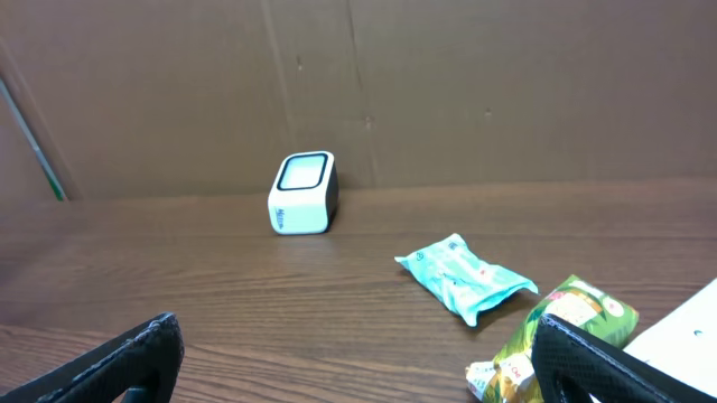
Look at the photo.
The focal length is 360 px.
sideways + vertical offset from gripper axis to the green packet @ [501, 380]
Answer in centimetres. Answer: Go 9.4 cm right and 13.2 cm down.
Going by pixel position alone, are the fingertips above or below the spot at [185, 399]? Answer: The fingertips appear above the spot at [185, 399] in the photo.
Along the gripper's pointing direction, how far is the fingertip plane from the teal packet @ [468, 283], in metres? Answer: Something like 0.216 m.
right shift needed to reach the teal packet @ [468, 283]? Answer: Yes
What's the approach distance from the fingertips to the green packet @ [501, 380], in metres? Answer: Something like 0.093 m.
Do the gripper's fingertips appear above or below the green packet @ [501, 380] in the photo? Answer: The gripper's fingertips appear above the green packet @ [501, 380] in the photo.
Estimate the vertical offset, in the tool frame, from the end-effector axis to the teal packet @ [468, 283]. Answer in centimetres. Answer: You'd move 15.0 cm down.
